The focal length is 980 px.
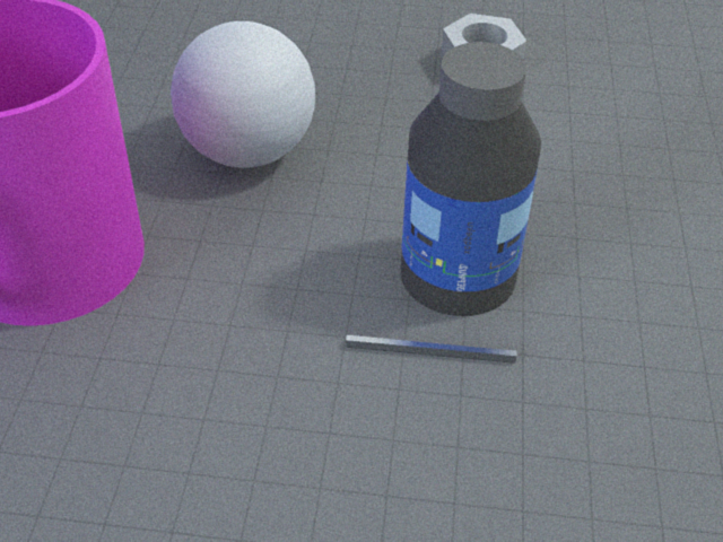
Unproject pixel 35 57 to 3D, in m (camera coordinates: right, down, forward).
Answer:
(-0.133, -0.087, 0.399)

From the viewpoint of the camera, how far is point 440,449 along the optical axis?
1.179 ft

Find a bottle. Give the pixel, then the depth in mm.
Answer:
[469, 183], 355 mm

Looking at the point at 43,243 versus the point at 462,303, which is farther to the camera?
the point at 462,303

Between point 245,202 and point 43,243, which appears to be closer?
point 43,243

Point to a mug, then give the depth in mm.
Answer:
(12, 173), 344 mm

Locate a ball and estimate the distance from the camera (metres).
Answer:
(243, 94), 0.423 metres

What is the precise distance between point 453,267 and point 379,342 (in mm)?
42

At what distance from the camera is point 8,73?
1.321 ft

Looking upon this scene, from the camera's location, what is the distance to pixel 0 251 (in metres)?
0.368

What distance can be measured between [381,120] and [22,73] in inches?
7.02

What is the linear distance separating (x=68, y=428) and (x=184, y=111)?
0.497ft

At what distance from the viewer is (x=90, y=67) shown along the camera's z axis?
1.143 ft

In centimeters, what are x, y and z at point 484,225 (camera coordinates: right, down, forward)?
(4.6, -1.7, 37.0)

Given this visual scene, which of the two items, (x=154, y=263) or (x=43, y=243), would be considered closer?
(x=43, y=243)

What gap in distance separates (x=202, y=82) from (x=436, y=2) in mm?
207

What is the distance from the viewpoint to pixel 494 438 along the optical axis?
14.31 inches

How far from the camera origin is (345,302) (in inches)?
16.16

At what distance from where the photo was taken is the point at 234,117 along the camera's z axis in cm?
42.6

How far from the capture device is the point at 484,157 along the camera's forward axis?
0.352 m
